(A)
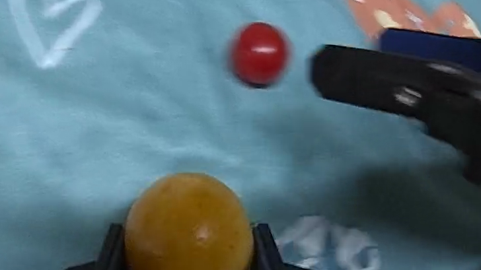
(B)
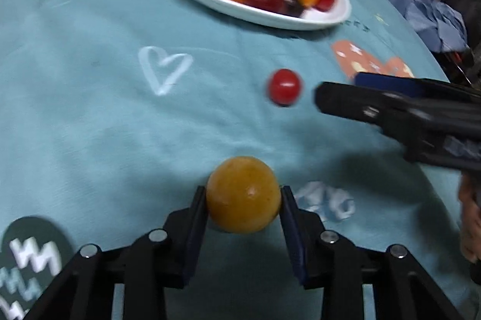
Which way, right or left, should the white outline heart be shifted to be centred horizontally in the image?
right
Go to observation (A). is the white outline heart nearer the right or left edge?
left
